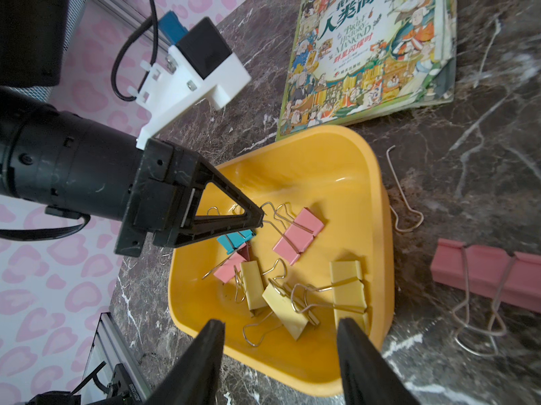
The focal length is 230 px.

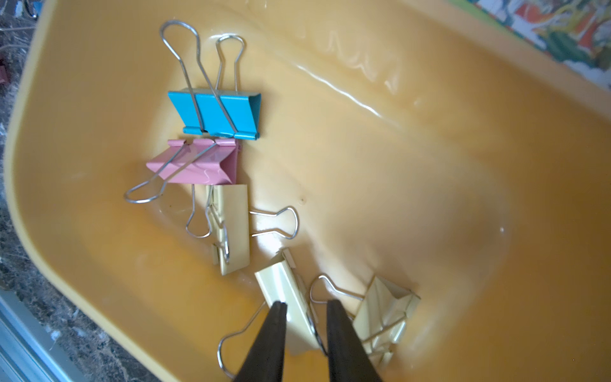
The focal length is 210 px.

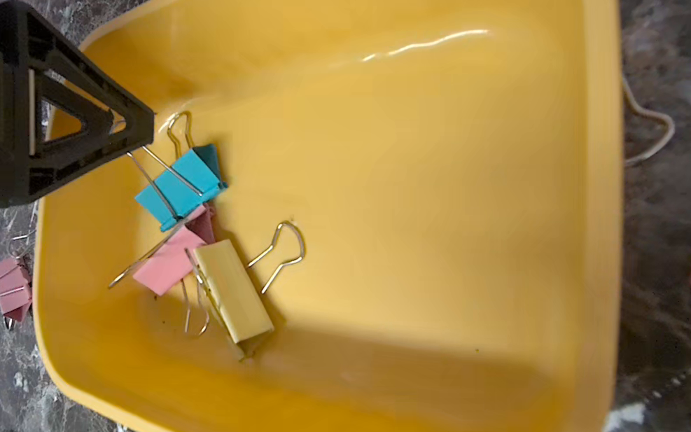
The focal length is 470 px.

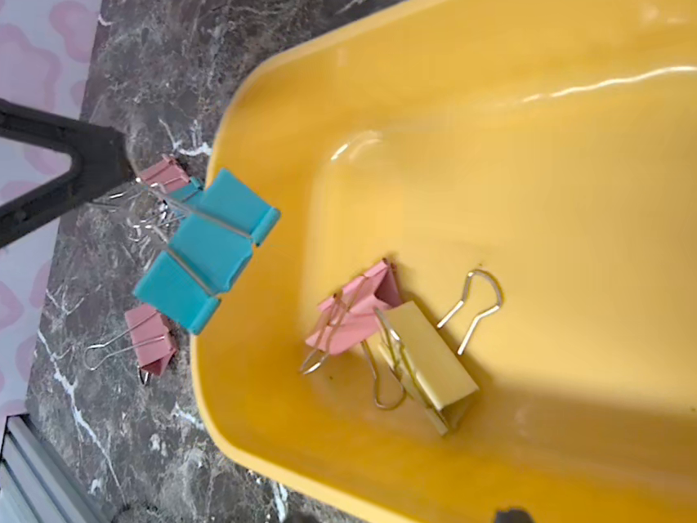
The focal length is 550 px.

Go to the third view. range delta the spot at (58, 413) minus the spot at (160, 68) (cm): 7.7
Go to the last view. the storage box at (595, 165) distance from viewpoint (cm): 19.7
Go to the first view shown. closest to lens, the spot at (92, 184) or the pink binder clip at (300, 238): spot at (92, 184)
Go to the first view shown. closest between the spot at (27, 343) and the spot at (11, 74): spot at (11, 74)
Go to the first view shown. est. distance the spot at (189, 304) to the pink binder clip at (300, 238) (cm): 15.0
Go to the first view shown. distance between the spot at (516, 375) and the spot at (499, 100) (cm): 16.0
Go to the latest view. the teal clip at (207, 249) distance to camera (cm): 18.6
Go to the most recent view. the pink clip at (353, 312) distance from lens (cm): 25.4
